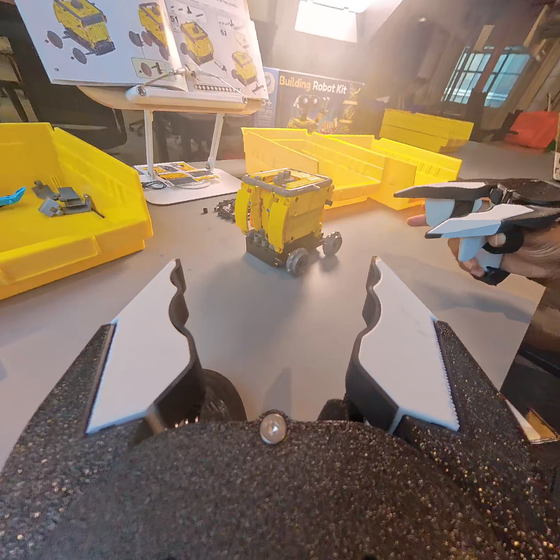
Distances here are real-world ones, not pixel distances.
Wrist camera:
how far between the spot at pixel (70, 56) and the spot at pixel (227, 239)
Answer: around 29.0cm
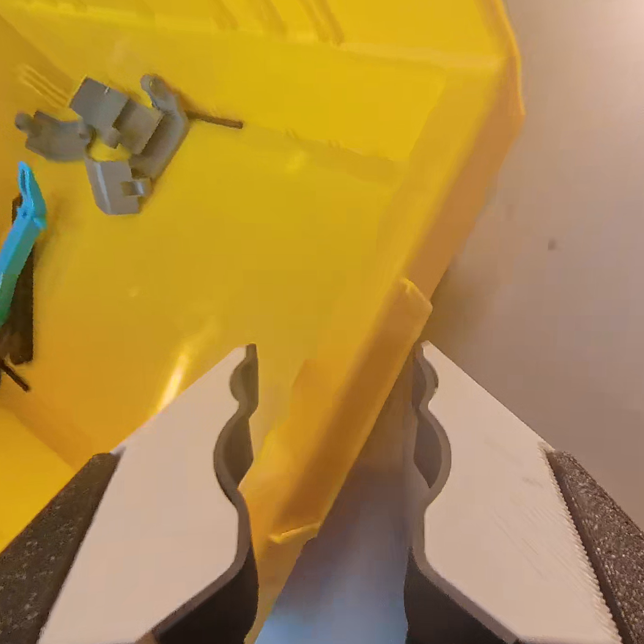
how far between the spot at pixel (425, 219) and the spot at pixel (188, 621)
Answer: around 10.5cm
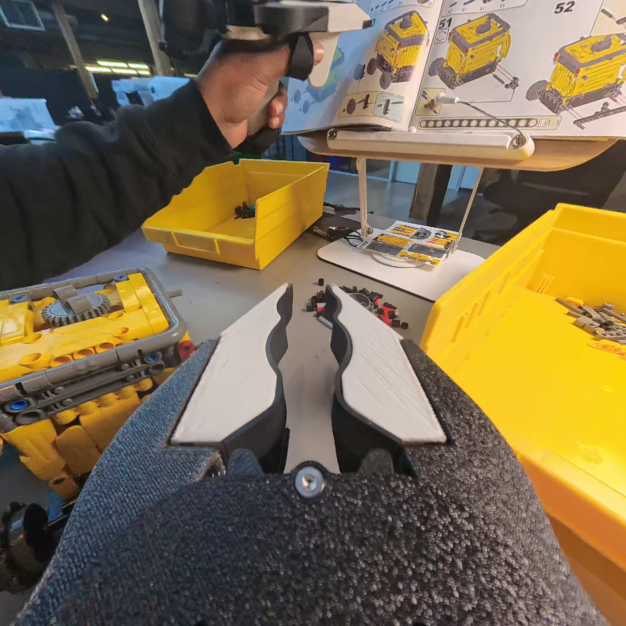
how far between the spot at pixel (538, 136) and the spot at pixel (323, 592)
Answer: around 33.7cm
